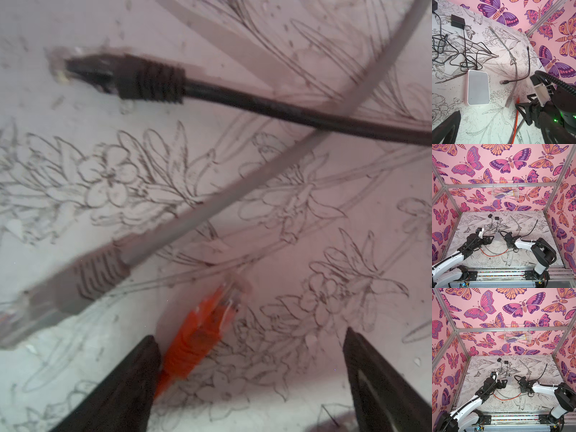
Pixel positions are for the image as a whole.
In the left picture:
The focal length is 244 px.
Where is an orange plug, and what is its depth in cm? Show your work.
Location: (208, 332)
Edge pixels: (183, 324), (211, 349)
Size in pixels = sqrt((211 - 183)**2 + (349 - 324)**2) = 38 px
True size ~ 1.5 cm
Depth = focal length * true size / size in pixels = 244 * 1.5 / 38 = 9.6 cm
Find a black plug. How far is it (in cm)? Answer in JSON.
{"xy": [123, 76], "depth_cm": 8.2}
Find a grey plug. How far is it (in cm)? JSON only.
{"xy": [63, 295], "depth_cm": 9.0}
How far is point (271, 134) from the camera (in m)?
0.10
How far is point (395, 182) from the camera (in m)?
0.12
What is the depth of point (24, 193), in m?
0.09
